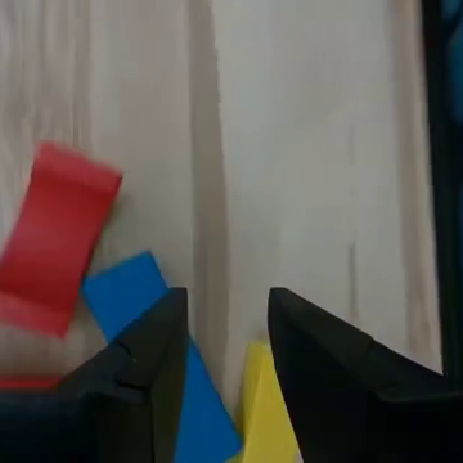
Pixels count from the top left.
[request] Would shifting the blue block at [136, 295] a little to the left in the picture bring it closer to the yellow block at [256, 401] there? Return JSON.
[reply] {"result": "no"}
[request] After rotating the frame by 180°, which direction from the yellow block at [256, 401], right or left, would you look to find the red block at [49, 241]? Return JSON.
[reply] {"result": "right"}
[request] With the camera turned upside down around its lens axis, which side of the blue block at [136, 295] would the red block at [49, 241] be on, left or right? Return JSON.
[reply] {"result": "right"}
